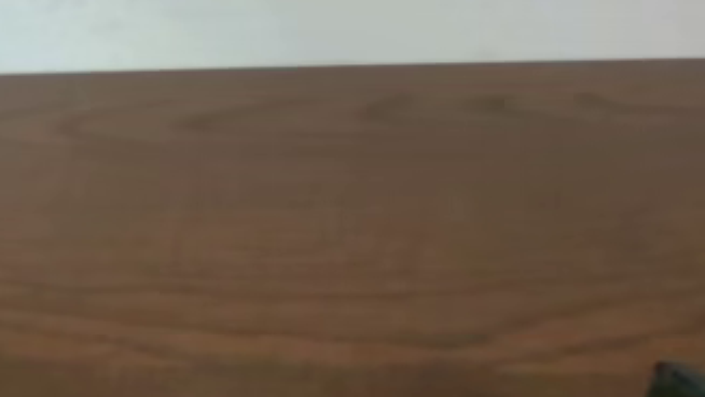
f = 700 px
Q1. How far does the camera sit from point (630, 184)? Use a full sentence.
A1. The distance between the lens and point (630, 184) is 45 cm.

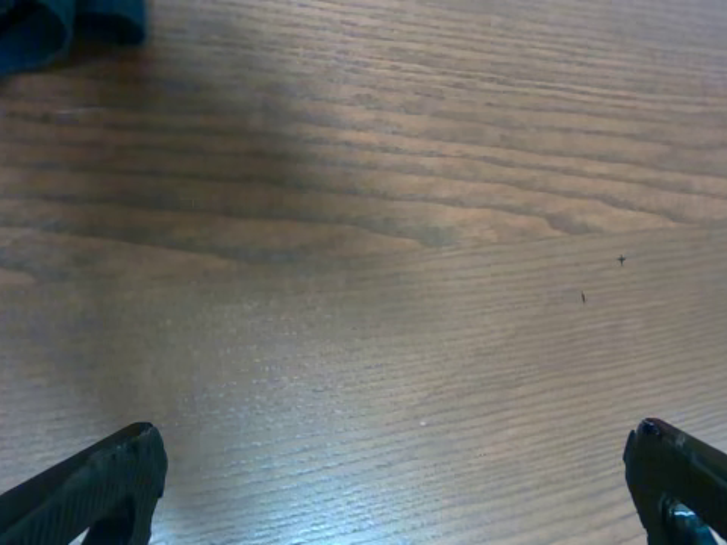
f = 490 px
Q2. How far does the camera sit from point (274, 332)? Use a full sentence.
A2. The distance between the lens and point (274, 332) is 22 cm.

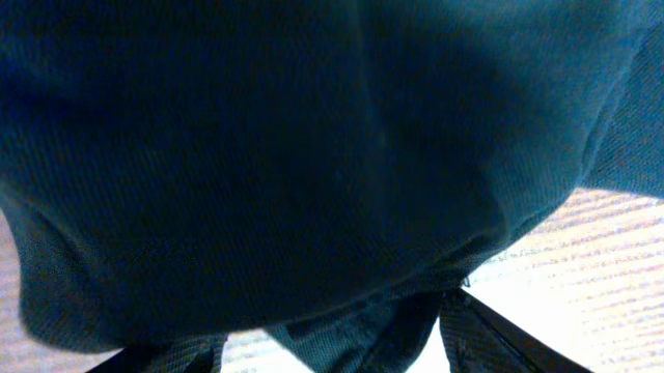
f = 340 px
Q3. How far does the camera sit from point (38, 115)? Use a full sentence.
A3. The distance between the lens and point (38, 115) is 8 cm.

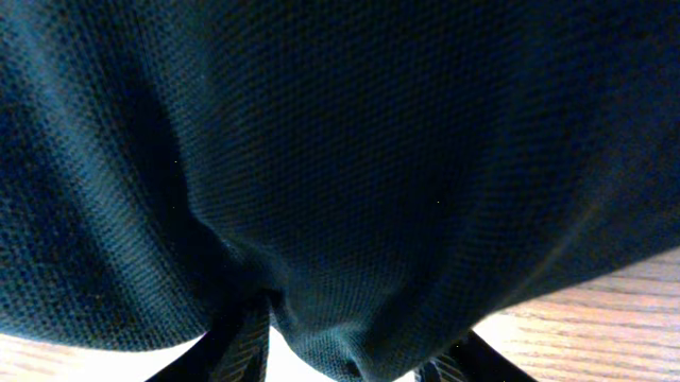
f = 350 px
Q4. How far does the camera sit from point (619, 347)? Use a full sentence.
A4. The distance between the lens and point (619, 347) is 9 cm.

